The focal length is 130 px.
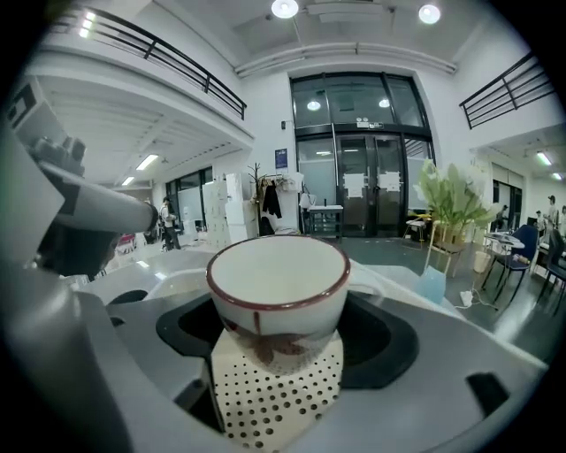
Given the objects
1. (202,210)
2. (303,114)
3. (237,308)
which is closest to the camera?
(237,308)

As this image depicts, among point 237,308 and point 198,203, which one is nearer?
point 237,308

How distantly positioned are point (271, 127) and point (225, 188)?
185.8 centimetres

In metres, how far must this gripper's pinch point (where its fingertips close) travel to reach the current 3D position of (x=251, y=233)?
3.130

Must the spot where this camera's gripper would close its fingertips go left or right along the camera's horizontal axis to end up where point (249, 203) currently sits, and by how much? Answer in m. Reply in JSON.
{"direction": "left", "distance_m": 0.761}

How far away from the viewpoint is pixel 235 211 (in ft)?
9.533

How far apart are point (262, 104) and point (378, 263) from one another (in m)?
4.340

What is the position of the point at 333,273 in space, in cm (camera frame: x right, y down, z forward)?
(3.0, 2.9, 7.3)

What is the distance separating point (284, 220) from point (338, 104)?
3244 millimetres

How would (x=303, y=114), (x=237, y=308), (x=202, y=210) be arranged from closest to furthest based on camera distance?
(x=237, y=308), (x=303, y=114), (x=202, y=210)

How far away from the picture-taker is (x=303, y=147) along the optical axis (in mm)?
3010

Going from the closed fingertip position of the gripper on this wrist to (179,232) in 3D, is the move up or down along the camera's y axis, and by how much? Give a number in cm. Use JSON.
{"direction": "down", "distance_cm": 21.8}

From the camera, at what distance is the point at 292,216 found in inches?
122.04

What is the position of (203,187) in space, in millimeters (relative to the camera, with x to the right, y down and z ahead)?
(-2117, -1012, 3217)

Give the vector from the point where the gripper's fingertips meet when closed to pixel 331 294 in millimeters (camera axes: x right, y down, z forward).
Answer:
(34, -14, -38)

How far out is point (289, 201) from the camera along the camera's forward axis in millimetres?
3057

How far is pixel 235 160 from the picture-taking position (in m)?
3.260

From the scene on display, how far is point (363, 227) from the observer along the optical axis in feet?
9.436

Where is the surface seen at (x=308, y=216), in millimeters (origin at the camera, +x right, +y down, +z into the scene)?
(564, -189, 2927)

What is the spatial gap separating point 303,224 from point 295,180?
978 mm

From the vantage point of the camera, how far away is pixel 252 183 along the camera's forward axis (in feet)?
10.335

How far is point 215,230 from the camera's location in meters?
3.338

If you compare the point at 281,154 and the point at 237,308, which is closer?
the point at 237,308

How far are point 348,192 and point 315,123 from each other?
1887 mm

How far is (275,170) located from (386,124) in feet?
9.393

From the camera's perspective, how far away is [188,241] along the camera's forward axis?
388.4 cm

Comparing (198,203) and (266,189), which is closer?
(266,189)
